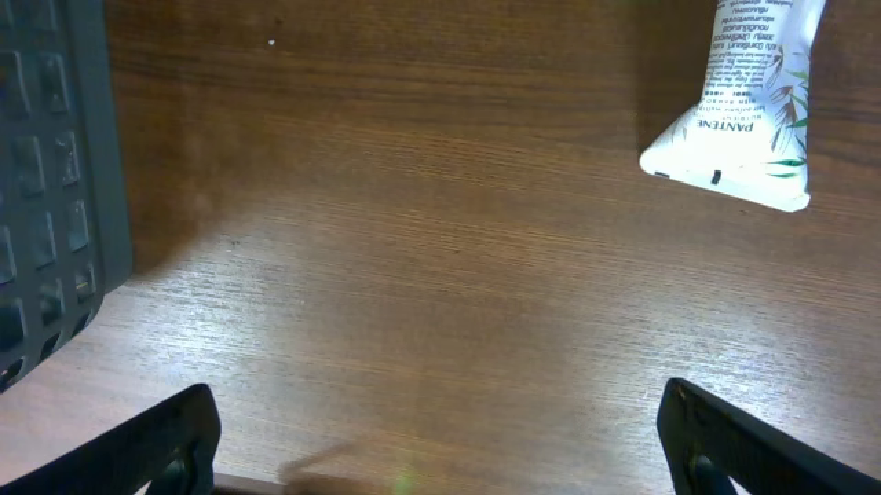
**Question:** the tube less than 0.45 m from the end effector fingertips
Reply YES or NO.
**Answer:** YES.

